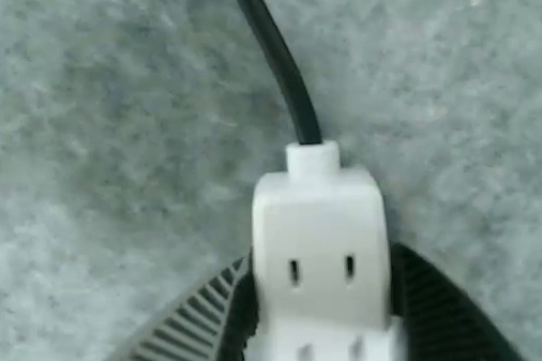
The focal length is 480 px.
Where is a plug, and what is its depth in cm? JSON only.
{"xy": [319, 232], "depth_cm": 10.9}
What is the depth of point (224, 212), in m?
0.127
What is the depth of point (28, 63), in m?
0.115
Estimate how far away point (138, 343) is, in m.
0.092
